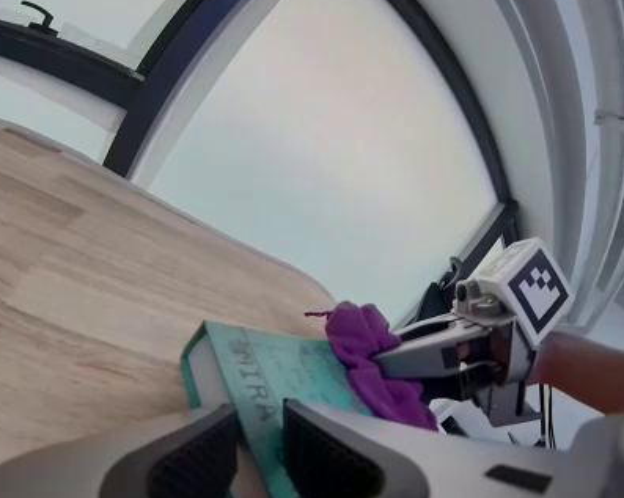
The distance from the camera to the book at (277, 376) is 131 mm.
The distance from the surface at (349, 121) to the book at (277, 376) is 857 mm.
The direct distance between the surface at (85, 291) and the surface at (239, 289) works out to 175 mm.
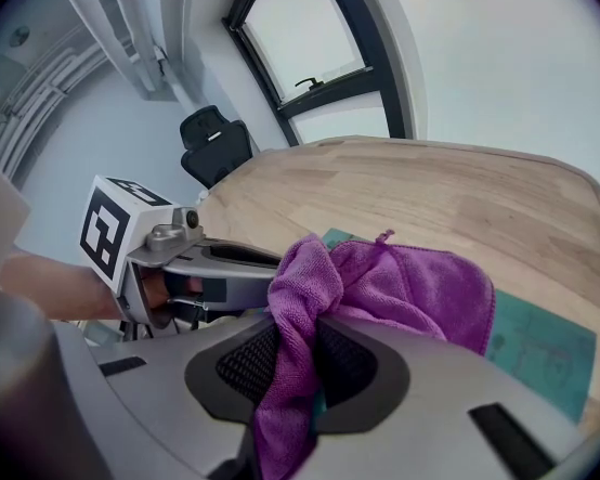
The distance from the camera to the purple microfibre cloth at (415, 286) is 111 mm.
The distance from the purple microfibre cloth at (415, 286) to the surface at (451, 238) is 76 mm.
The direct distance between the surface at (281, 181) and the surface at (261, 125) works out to 907 mm.
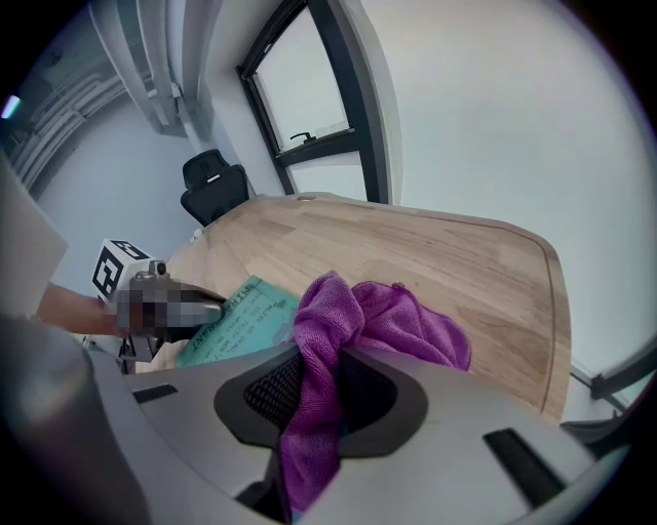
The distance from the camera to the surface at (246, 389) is 48 mm.
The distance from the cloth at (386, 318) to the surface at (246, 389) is 101 mm.
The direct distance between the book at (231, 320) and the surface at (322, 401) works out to 144 mm.
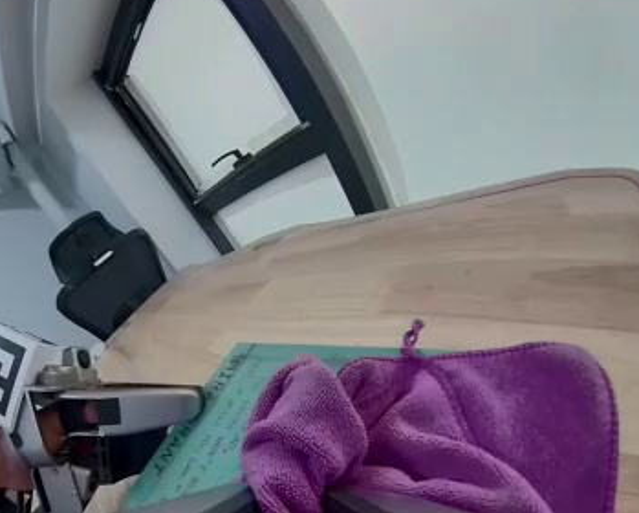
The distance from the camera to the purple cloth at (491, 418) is 102 mm.
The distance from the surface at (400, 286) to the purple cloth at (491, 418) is 160 mm.
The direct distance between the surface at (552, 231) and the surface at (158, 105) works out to 1435 mm.
